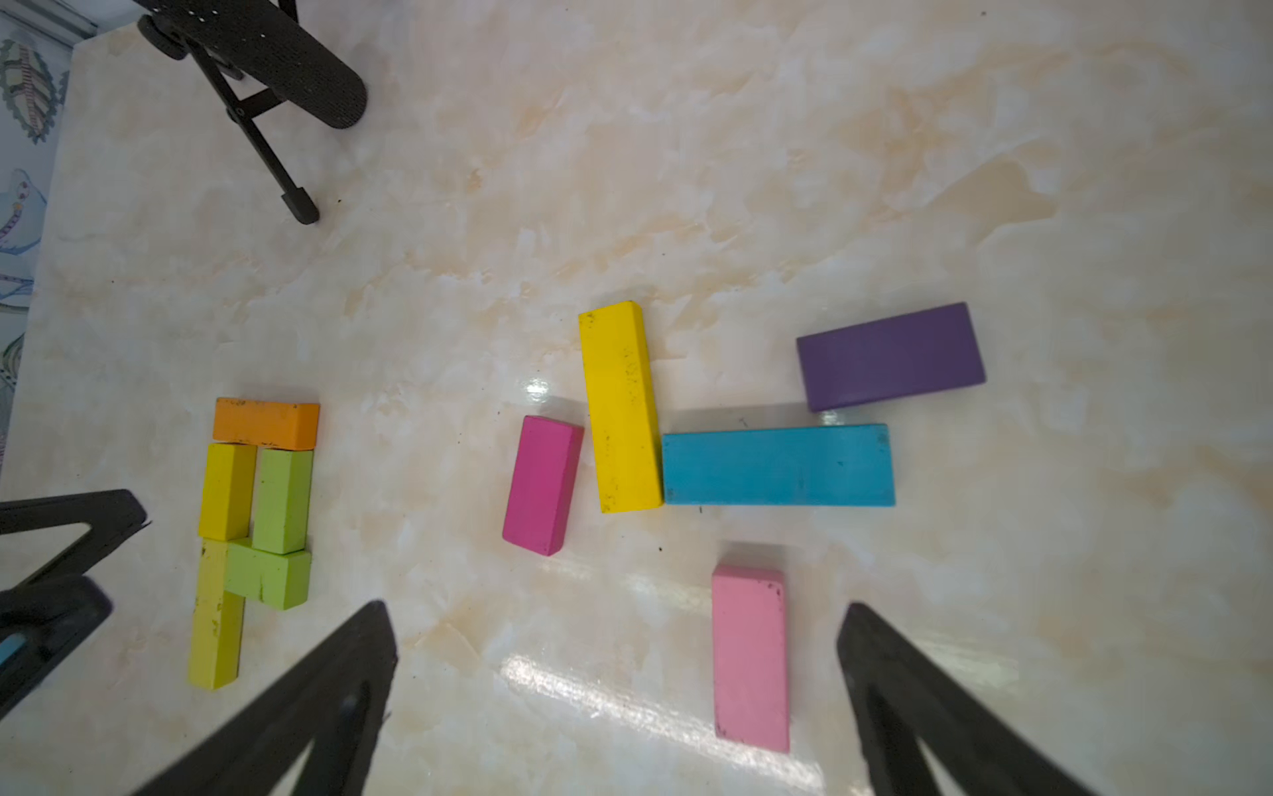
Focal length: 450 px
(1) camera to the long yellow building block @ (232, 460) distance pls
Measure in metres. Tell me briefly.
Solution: Looking through the camera, the long yellow building block @ (232, 460) is about 0.304 metres away.
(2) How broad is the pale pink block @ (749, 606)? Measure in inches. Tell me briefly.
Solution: The pale pink block @ (749, 606) measures 1.1 inches across.
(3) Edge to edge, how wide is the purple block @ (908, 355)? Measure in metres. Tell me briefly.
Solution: A grasp on the purple block @ (908, 355) requires a jaw opening of about 0.029 metres.
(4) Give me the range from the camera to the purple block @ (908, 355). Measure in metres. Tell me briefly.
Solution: The purple block @ (908, 355) is at a depth of 0.171 metres.
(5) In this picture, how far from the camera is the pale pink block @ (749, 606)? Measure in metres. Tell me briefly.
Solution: Looking through the camera, the pale pink block @ (749, 606) is about 0.181 metres away.
